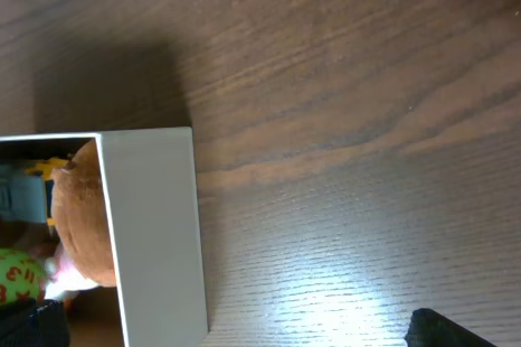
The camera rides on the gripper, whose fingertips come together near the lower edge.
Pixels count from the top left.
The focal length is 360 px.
Relative to the jaws, the side-to-side position of the green numbered ball at [0, 278] is 19cm to the left.
The gripper's remaining advance to be level with the green numbered ball at [0, 278] is 16cm.
